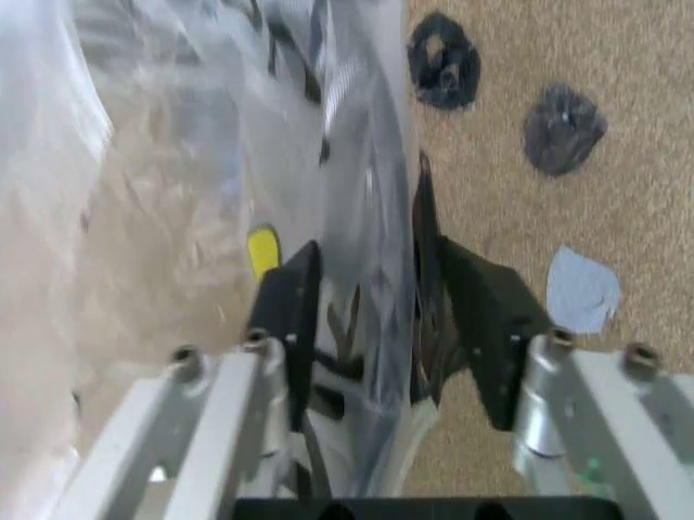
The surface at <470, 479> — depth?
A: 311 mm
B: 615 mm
A: 311 mm
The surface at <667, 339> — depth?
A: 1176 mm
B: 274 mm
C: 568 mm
B: 274 mm
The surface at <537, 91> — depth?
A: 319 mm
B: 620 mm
A: 319 mm
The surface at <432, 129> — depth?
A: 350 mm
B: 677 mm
A: 350 mm
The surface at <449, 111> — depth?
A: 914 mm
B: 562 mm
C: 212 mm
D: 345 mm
D: 345 mm
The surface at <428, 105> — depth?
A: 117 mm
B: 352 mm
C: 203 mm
B: 352 mm
